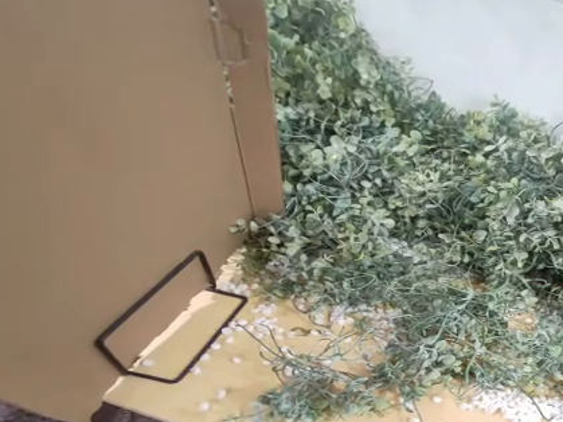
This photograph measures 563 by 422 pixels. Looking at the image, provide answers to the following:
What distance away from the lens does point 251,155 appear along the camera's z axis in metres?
0.504

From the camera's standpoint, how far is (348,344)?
45.3 cm

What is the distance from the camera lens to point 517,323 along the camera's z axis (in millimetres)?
462

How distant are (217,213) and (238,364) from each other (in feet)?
0.689

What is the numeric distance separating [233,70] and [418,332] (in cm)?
33.9

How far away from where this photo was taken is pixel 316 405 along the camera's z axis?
37.2 cm

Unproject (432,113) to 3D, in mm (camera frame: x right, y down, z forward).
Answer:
(206, -177, 627)

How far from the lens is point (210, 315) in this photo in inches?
20.08

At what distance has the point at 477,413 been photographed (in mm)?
353

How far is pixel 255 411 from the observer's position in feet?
1.187

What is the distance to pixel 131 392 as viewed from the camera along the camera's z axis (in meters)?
0.431

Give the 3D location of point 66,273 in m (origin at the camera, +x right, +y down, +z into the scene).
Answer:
(-0.177, 0.080, 0.456)

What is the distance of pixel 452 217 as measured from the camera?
0.559m

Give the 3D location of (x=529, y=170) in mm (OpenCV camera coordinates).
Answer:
(318, -84, 543)
